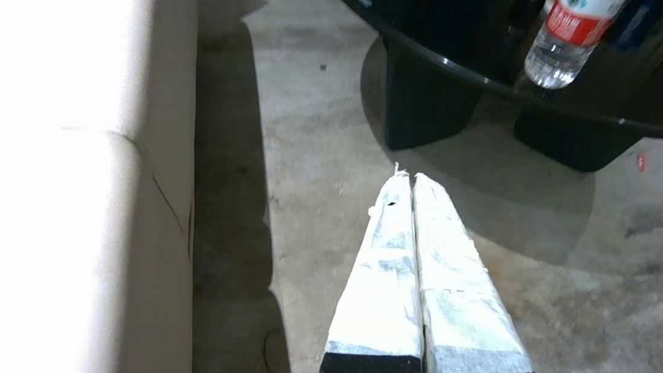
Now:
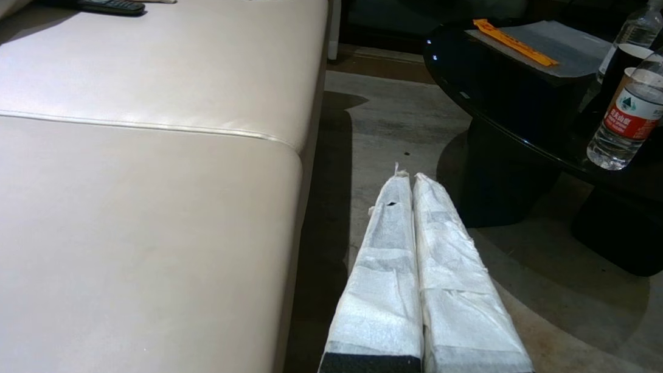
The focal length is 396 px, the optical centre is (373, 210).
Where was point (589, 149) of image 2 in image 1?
[528, 61]
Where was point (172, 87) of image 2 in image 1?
out of view
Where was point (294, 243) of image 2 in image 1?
[128, 304]
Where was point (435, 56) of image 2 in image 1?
out of view
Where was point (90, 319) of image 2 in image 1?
out of view
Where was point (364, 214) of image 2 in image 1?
[281, 156]
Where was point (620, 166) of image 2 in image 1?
[566, 81]
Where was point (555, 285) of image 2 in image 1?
[501, 201]
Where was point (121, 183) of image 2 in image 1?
out of view
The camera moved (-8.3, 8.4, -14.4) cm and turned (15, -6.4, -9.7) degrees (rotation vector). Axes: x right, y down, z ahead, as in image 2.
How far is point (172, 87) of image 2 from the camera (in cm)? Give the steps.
In image 1: out of view, so can't triangulate
Depth by eye ≈ 61.8 cm
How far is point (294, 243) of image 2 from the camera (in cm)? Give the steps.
In image 1: (128, 304)
Lens distortion: small
With the camera's turn undone = (128, 304) rotated by (-15, 6.4, 9.7) degrees = (147, 371)
Disparity in x = 147 - 294 = -147 px
Pixels from centre = 147 - 373 = -226 px
Depth = (focal length · move right - pixels from centre · move ahead) / disparity = (396 · (-8.3) - (-226) · (-14.4)) / (-147) = (-3286.8 - 3254.4) / (-147) = -6541.2 / (-147) = 44.5 cm
